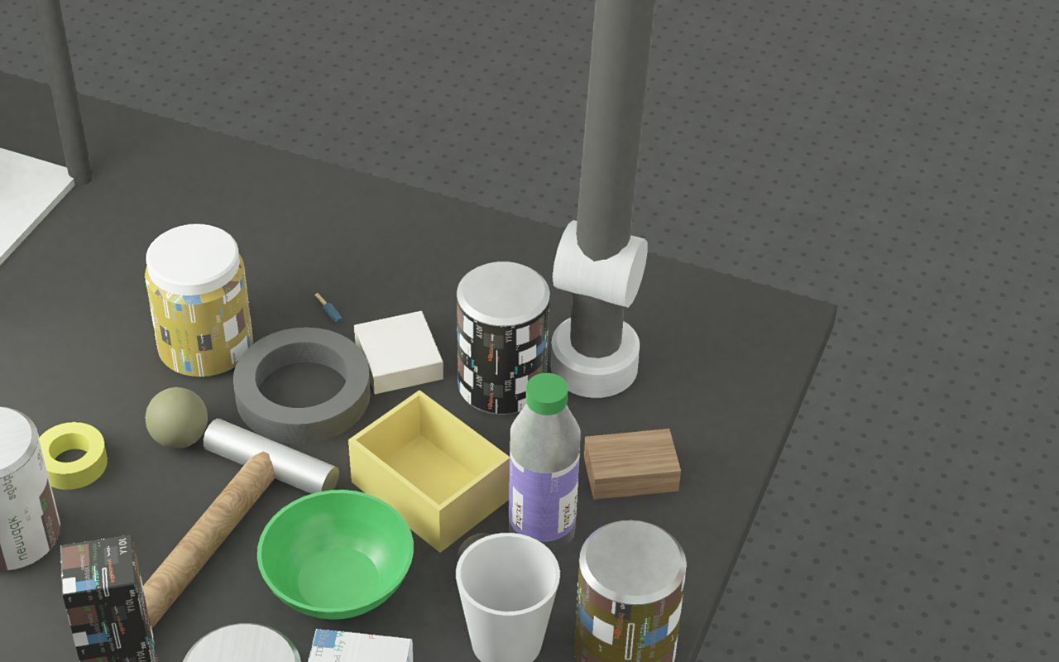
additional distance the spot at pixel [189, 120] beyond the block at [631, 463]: 1.4 m
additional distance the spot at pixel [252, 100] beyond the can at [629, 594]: 1.6 m
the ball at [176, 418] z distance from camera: 1.5 m
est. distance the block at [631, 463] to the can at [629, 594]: 0.2 m
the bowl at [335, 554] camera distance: 1.4 m
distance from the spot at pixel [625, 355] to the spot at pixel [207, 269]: 0.3 m
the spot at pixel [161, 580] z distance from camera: 1.4 m
